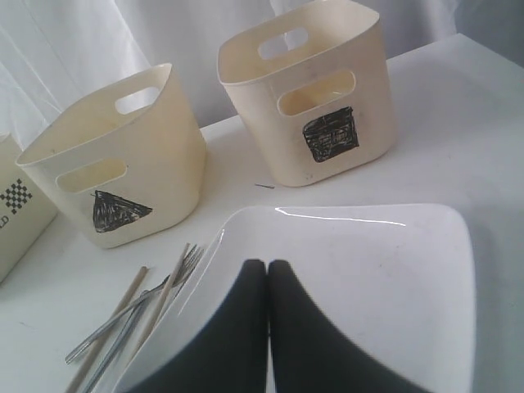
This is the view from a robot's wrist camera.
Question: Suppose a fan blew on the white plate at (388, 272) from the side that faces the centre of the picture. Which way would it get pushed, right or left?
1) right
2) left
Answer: 1

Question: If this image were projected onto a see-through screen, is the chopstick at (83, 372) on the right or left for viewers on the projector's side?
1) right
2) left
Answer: 2

